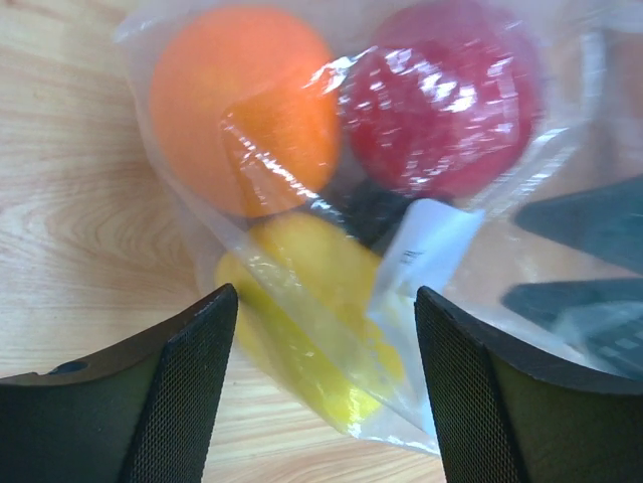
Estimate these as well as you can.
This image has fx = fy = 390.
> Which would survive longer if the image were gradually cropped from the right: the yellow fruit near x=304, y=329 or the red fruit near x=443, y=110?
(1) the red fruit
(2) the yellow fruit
2
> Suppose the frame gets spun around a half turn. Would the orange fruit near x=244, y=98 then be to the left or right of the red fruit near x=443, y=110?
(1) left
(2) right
2
